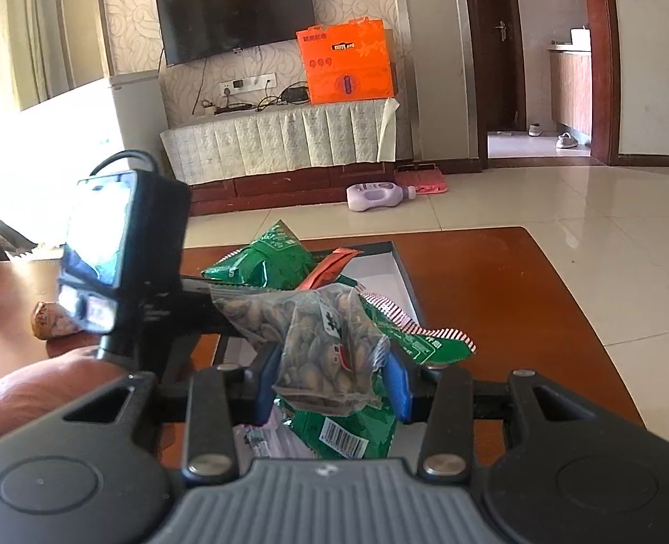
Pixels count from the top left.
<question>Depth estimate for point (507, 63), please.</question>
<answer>9.7 feet</answer>
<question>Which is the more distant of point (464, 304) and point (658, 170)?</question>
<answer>Point (658, 170)</answer>
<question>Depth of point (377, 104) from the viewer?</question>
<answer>5.6 feet</answer>
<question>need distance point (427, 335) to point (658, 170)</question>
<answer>9.4 feet</answer>
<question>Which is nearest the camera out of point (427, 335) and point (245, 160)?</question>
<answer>Point (427, 335)</answer>
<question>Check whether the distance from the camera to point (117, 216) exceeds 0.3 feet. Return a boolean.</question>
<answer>True</answer>
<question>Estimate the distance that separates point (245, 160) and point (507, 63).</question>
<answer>8.5 feet</answer>
